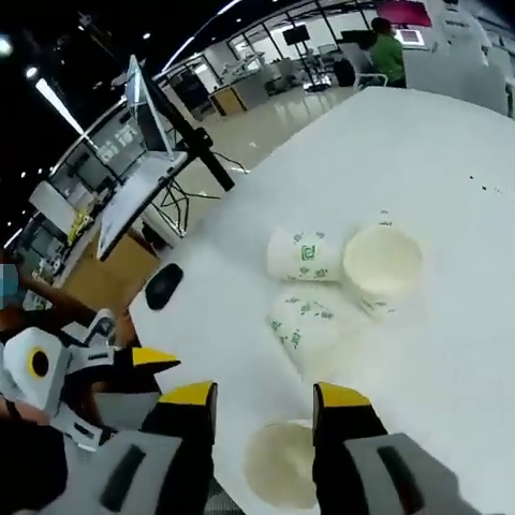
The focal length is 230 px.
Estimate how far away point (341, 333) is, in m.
0.182
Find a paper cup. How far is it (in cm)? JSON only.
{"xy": [300, 254], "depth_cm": 24.9}
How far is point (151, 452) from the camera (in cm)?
4.6
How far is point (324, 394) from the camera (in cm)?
9.2
